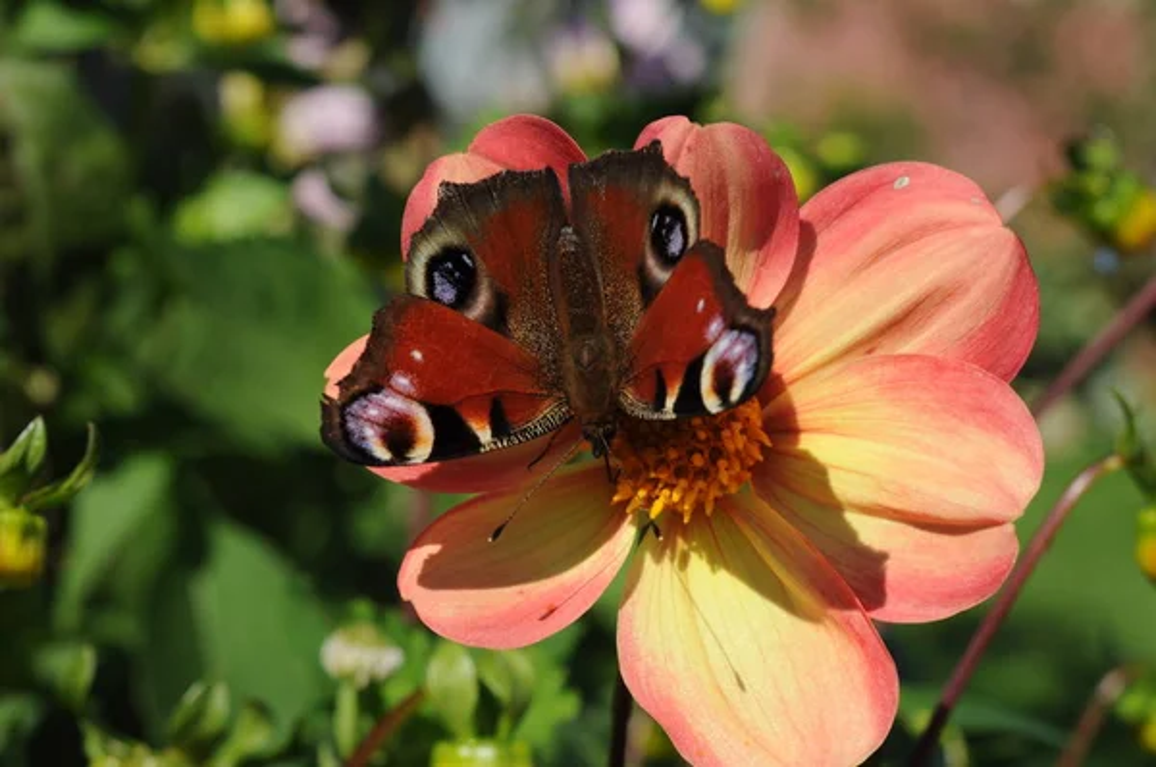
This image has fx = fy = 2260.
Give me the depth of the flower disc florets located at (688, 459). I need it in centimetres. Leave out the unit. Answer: 27.5
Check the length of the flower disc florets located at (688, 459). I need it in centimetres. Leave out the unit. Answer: 1.9
